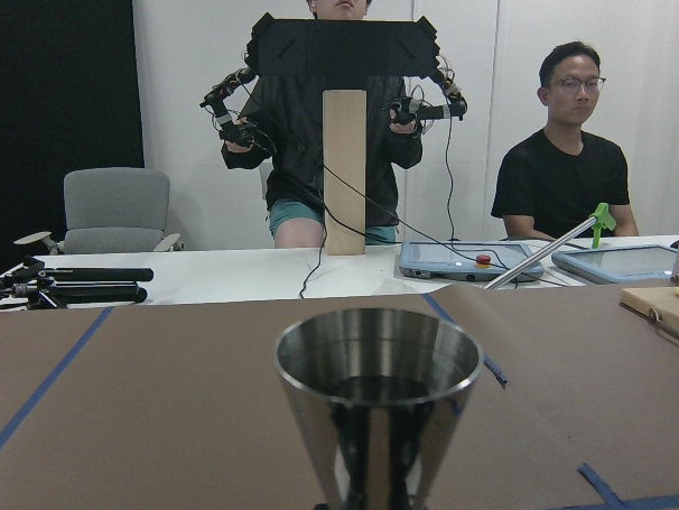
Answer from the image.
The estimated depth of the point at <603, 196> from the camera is 1.80m.
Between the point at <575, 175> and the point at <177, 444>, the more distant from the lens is the point at <575, 175>.
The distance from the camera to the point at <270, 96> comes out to 1.63m.
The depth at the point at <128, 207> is 2.16m.
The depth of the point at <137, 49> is 2.25m.
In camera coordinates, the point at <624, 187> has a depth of 1.83m.
